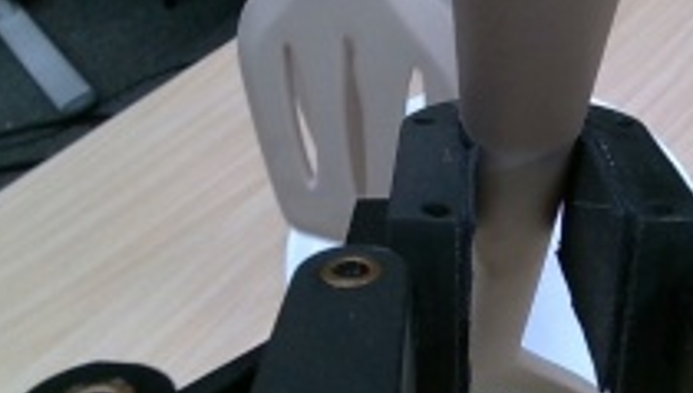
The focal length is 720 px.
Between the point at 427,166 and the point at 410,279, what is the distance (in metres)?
0.017

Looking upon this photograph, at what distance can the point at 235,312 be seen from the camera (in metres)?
0.371

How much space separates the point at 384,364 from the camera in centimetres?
6.3

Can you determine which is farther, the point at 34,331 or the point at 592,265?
the point at 34,331

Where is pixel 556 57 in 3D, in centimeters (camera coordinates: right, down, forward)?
(2.4, -1.6, 7.9)

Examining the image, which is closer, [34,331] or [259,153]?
[34,331]

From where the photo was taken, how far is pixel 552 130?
0.091m

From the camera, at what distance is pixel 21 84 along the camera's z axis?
153.7 cm

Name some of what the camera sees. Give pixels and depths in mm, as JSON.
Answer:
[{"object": "skimmer handle", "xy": [519, 216], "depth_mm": 107}]

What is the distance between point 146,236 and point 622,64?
0.953ft

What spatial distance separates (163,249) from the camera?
1.323ft

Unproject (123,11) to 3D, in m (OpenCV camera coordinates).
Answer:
(-0.468, -0.398, 1.618)

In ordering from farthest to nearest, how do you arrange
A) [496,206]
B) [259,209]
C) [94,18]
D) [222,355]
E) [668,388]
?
[94,18] > [259,209] > [222,355] > [496,206] > [668,388]

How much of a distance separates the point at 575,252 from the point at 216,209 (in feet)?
1.079

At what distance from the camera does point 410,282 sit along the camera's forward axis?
0.075 meters

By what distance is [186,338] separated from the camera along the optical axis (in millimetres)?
369

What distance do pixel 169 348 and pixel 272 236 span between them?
0.242ft

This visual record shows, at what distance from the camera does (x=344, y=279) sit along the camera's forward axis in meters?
0.076
